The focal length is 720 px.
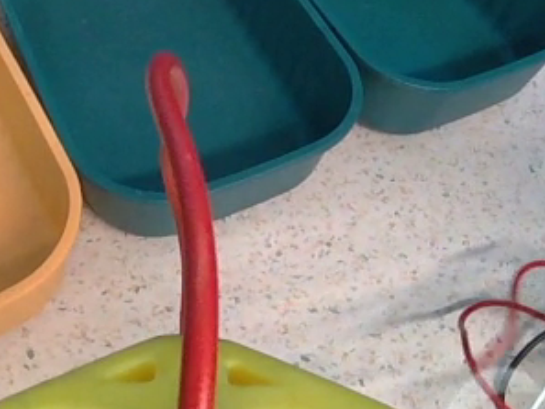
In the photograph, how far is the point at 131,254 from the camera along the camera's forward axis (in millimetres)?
384

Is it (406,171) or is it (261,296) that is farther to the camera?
(406,171)

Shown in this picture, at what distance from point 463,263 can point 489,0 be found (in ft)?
0.66

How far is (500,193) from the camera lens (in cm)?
44.9

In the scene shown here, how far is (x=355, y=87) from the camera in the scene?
382mm

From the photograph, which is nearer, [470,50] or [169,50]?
[169,50]

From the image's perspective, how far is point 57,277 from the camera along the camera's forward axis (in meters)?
0.33

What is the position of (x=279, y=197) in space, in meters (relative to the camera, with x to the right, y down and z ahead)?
(0.003, -0.005, 0.420)

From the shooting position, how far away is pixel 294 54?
429 mm

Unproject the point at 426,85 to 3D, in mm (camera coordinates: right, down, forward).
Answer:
(82, -65, 393)

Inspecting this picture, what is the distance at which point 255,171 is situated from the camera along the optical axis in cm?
34.7

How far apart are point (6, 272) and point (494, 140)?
1.003 ft

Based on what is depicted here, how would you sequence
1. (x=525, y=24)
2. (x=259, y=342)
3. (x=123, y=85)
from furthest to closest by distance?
1. (x=525, y=24)
2. (x=123, y=85)
3. (x=259, y=342)

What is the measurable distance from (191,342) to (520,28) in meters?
0.48

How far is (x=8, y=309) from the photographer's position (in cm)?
30.4

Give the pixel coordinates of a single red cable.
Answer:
(182, 208)

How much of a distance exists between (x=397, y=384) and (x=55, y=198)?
19.5 cm

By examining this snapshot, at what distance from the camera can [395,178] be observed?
440 mm
